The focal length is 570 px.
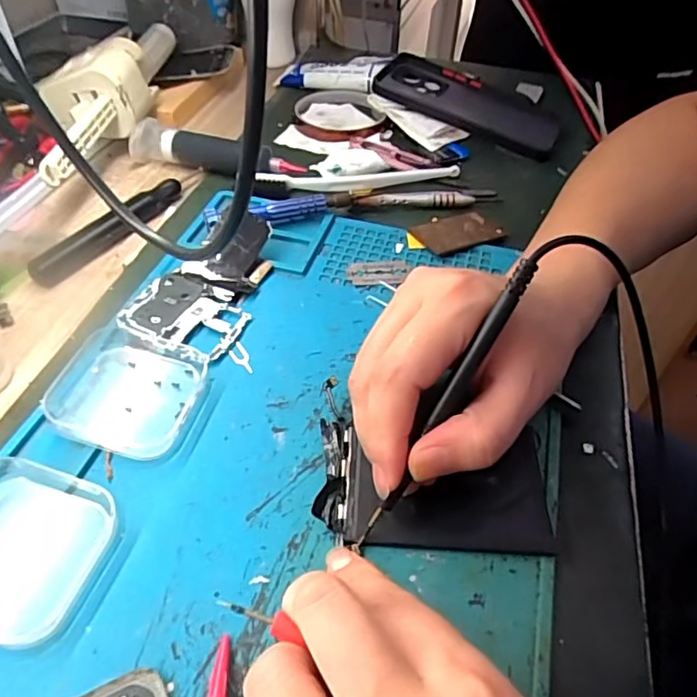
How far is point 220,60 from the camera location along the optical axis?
52.7 cm

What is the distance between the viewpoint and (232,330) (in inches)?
12.54

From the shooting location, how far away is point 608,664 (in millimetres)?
214

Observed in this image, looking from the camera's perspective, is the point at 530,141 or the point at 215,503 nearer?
the point at 215,503

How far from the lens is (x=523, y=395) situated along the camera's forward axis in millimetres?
226

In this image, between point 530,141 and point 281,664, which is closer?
point 281,664

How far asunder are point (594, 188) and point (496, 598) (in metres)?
0.239

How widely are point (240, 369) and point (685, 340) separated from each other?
0.802m

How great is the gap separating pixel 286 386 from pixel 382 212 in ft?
0.562

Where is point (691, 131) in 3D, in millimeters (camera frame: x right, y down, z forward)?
(218, -138, 360)

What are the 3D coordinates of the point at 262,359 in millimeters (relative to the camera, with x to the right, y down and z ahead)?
(-47, 6, 308)

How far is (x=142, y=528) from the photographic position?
0.787ft

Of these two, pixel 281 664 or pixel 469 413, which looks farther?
pixel 469 413

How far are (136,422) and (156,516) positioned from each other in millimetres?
50

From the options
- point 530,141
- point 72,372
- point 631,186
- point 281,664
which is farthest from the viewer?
point 530,141

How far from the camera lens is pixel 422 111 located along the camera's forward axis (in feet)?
1.567

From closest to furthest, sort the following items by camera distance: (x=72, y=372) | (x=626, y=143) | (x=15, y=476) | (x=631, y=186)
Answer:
1. (x=15, y=476)
2. (x=72, y=372)
3. (x=631, y=186)
4. (x=626, y=143)

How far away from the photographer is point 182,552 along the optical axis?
0.768 ft

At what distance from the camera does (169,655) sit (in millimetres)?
208

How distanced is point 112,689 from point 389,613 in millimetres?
100

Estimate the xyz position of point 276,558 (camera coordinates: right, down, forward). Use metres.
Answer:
(-0.030, 0.087, 0.234)

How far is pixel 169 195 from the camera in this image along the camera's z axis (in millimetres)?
408

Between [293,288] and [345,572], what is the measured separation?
0.180 metres
